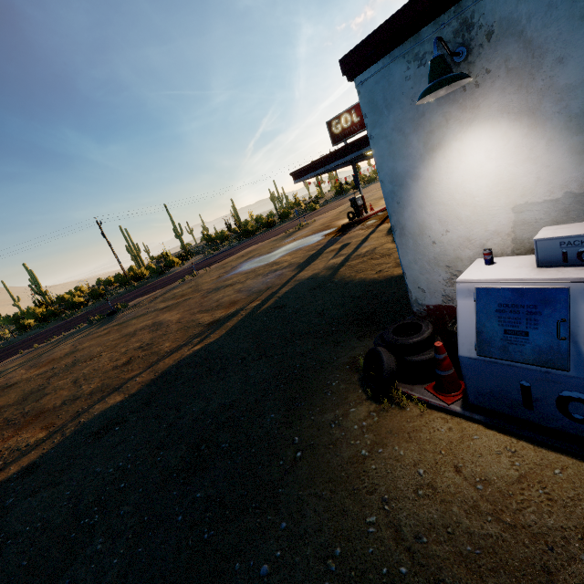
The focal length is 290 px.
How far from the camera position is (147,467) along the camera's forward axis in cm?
481

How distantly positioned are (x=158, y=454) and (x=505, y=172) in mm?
6357

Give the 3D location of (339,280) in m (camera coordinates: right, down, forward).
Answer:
(1.67, -0.40, 10.20)

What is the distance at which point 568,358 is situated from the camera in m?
2.50

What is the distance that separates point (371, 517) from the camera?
286cm

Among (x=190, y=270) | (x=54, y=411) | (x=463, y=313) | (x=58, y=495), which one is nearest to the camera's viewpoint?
(x=463, y=313)

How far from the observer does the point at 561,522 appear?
231cm

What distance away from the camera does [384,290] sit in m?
7.83

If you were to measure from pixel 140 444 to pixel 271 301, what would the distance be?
6.25 metres

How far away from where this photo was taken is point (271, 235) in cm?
3148

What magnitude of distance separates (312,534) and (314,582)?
1.29ft

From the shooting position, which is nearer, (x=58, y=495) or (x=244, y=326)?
(x=58, y=495)

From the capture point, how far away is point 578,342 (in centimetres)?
246

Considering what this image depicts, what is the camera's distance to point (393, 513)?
9.24 feet

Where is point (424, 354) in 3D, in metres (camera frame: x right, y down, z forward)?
(1.78, 0.84, 3.91)

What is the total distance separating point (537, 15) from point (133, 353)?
12.5m

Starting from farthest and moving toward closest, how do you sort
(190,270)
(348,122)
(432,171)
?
1. (190,270)
2. (348,122)
3. (432,171)

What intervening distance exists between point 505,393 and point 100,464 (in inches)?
258

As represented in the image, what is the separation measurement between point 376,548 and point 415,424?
1419 millimetres

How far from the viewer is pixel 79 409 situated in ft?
26.7

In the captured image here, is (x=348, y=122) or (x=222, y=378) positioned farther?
(x=348, y=122)

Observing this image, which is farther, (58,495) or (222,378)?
(222,378)

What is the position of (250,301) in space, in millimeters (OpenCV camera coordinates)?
(-1684, 389, 11844)
